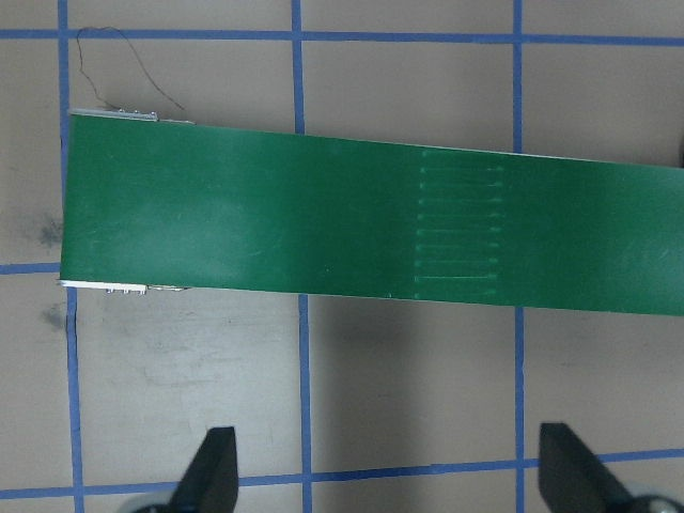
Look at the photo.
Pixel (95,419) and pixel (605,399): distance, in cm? It's about 56.6 cm.
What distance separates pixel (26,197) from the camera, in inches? Roughly 20.1 in.
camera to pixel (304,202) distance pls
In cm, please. It's 46.6 cm away.
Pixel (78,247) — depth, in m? Its depth is about 0.448 m.
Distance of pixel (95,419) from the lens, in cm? It's 52.2 cm away.
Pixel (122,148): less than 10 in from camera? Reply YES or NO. NO
